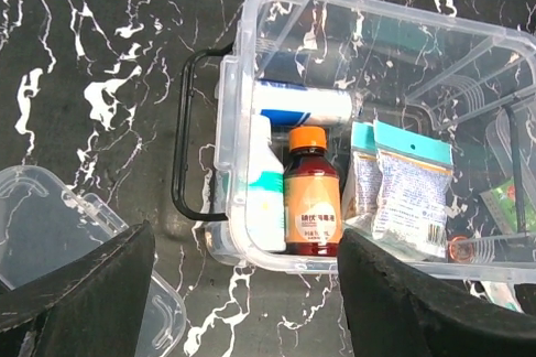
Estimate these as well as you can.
Relative to the gripper, is the brown bottle at (309, 196) on the left?
no
How far is it, along the gripper's heading, from the fingertips to the brown bottle at (309, 196), in meters? Round it. Leave out the unit.
0.11
